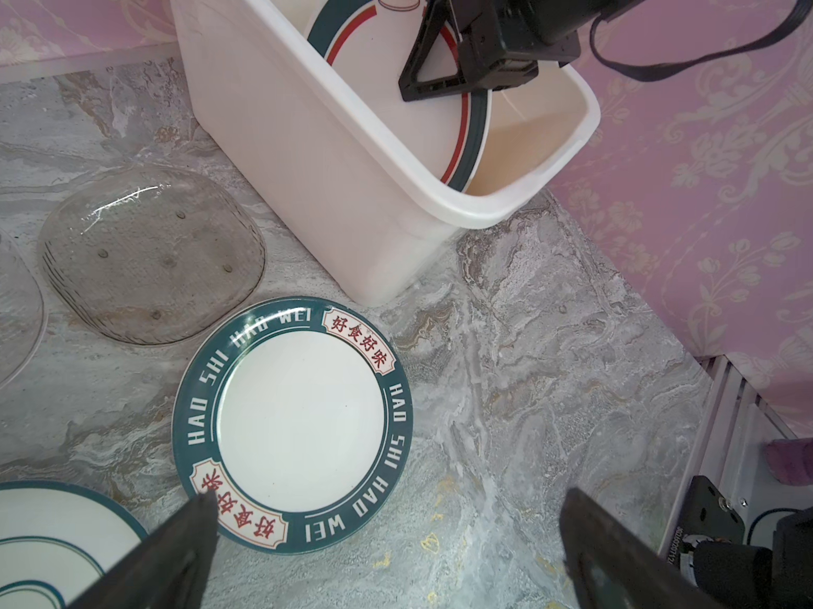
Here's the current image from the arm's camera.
### Work out whether, in its camera frame, the gripper shifts up or down to point straight at the plastic bin seen at (353, 192).
A) up
B) down
A

### lateral offset of the plastic bin seen at (353, 192) from the gripper fingers?
A) right 2.4 centimeters
B) left 2.4 centimeters
B

### The HAO SHI HAO WEI plate seen at (293, 415), left or right of the fingertips, and how much?
A) right 7.7 centimeters
B) left 7.7 centimeters
B

### How much further along its pointing direction must the tool tip go to reach the level of the plastic bin seen at (353, 192)?
A) 18.4 centimeters
B) 32.0 centimeters
C) 55.9 centimeters
A

